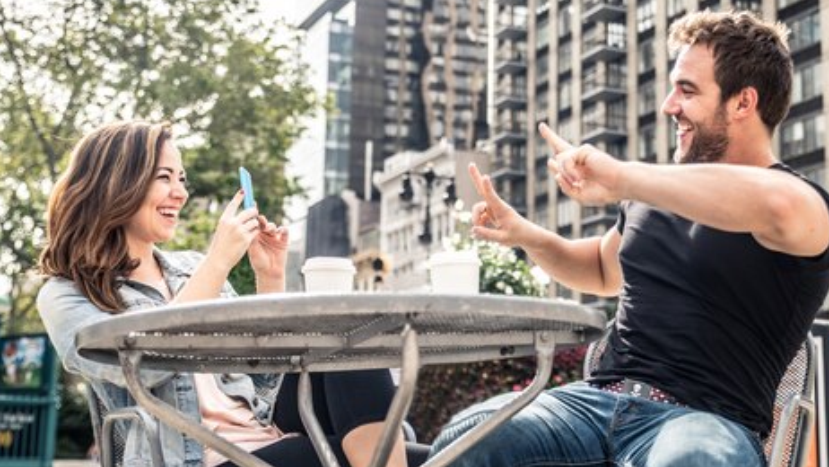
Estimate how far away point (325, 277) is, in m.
2.381
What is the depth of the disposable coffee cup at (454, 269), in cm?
225.0
